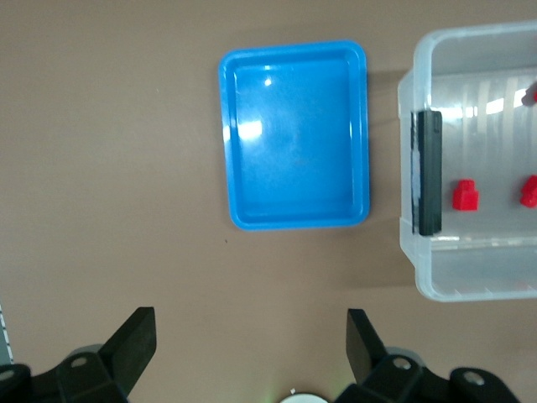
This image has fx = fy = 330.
Prompt: Someone sees this photo directly on a screen. Which half, right or left, should they look at to find the red block located at [465, 195]?
Response: Right

Prompt: To put the red block located at [465, 195] dead centre, is aiming the camera a bit more to the right the correct fix?
Response: Yes

Prompt: If a report wrongly lists one of the red block located at [465, 195] or the shallow blue tray located at [294, 100] as the larger, which one does it list?
Response: The red block

Prompt: Could the robot's hand less easily wrap fully around the red block located at [465, 195] than around the shallow blue tray located at [294, 100]?
Response: No

